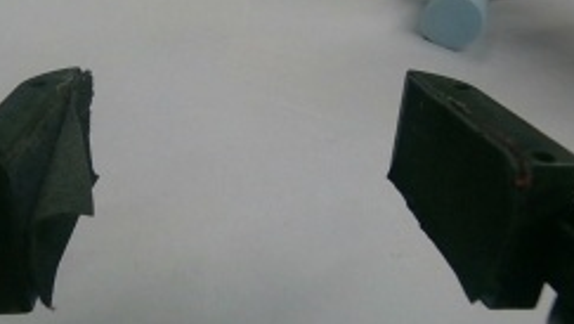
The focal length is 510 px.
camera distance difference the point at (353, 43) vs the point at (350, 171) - 2.7 inches
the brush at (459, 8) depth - 10.9 inches
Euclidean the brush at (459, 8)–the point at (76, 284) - 9.2 inches
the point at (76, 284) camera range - 5.4 inches
